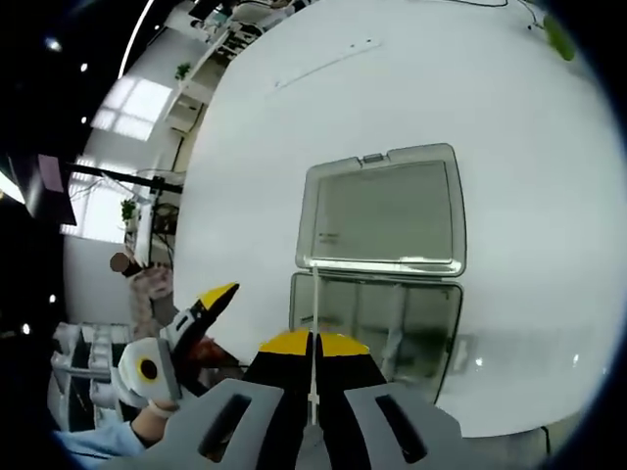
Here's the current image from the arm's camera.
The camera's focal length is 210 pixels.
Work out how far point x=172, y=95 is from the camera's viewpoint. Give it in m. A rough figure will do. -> Approximately 3.01 m.
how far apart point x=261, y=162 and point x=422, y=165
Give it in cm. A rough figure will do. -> I'd say 28 cm.
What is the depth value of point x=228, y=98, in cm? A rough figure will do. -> The depth is 55 cm.
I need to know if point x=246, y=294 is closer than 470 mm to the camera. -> yes
